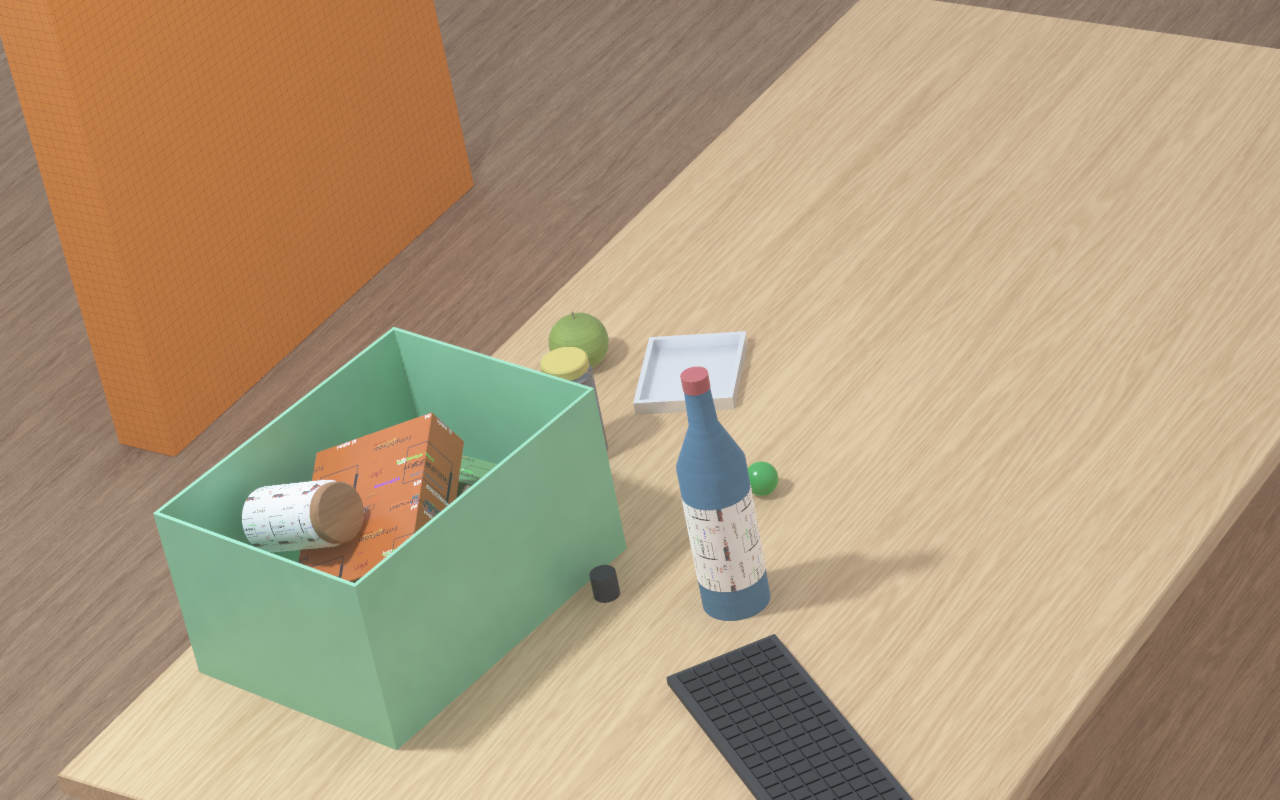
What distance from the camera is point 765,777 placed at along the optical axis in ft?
12.712

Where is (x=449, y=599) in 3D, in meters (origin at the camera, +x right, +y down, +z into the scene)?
(-0.204, 0.214, 4.050)

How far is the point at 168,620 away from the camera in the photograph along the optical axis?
5.412 metres

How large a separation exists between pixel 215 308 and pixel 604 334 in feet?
4.414

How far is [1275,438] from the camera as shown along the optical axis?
4250 millimetres

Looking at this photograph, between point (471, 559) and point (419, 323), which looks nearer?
point (471, 559)

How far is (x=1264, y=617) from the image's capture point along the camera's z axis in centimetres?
500.3

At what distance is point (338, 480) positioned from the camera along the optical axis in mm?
4192

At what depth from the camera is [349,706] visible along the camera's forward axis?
405.4 cm

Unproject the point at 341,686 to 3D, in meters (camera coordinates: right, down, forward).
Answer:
(-0.319, 0.307, 4.043)

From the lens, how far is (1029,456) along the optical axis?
4299 mm

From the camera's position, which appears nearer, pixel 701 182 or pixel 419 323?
pixel 701 182

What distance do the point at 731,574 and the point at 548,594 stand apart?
0.723ft

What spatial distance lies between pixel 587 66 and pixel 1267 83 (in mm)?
1923

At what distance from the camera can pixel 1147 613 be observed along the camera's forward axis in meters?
4.025

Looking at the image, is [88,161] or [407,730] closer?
[407,730]

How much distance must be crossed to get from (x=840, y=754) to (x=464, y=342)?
6.970ft
